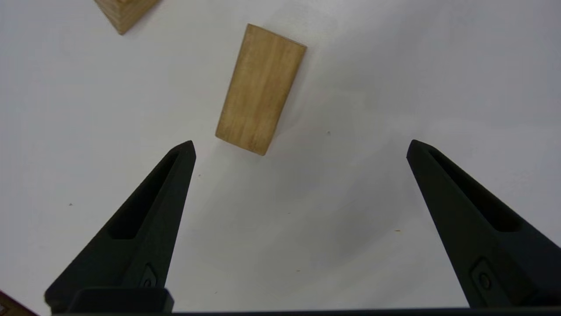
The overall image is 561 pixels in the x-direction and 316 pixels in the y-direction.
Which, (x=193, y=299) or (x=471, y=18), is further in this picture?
(x=193, y=299)

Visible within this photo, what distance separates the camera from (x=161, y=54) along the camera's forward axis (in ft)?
0.558

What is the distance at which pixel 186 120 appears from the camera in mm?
183

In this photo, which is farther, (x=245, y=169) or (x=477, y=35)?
(x=245, y=169)

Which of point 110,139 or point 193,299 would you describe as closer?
point 110,139

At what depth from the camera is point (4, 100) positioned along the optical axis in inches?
7.72

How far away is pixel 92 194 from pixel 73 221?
37 mm

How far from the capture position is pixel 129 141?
0.639 feet

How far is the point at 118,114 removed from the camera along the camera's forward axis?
188 millimetres

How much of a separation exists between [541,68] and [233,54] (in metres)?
0.165

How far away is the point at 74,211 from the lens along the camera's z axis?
224 millimetres

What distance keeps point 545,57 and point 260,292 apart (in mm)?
237

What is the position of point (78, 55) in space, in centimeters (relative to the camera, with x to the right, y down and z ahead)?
(-13.1, -6.7, 17.7)

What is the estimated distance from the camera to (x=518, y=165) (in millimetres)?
165

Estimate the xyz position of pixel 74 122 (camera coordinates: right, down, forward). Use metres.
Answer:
(-0.146, -0.028, 0.195)

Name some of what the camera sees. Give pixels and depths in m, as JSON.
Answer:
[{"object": "arched block", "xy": [260, 88], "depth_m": 0.140}, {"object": "triangular block", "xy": [125, 13], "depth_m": 0.152}]

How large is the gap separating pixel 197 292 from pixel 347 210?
148 millimetres

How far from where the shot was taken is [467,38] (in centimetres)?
14.5
